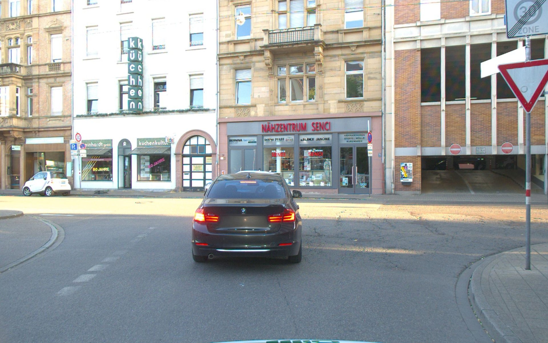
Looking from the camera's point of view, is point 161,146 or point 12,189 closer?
point 161,146

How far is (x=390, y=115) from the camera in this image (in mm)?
26902

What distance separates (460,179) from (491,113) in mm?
6712

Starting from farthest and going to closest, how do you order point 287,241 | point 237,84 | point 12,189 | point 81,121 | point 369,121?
point 12,189, point 81,121, point 237,84, point 369,121, point 287,241

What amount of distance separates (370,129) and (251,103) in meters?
7.74

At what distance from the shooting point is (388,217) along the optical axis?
1334cm

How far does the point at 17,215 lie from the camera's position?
50.8ft

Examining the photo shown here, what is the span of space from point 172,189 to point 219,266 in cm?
2503

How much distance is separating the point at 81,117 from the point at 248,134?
13248 mm

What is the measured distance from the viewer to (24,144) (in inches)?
1393

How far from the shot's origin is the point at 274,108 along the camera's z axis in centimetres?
2915

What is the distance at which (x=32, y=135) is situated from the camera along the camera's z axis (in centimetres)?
3528

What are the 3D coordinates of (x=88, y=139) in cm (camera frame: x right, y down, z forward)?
(-1388, -202, 3362)

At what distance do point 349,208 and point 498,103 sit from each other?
14.0 meters

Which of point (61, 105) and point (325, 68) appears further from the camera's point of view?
point (61, 105)

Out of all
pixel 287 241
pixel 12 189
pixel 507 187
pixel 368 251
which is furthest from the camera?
pixel 12 189

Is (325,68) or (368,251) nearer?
(368,251)

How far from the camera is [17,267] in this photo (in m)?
7.68

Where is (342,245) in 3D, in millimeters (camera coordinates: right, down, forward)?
(1264, 1443, 9104)

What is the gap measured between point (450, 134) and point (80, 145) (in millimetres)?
23750

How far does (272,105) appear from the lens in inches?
1148

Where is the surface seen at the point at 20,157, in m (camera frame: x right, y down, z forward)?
(-19.82, -0.79, 35.48)

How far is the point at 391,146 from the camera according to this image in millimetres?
26850
